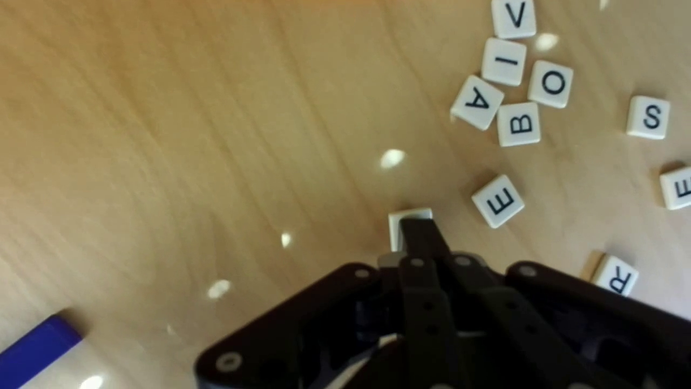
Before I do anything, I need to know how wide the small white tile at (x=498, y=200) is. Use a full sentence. In reality, the small white tile at (x=498, y=200) is 2.0cm wide.
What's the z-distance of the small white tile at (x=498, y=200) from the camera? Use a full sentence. The small white tile at (x=498, y=200) sits 18.0cm from the camera.
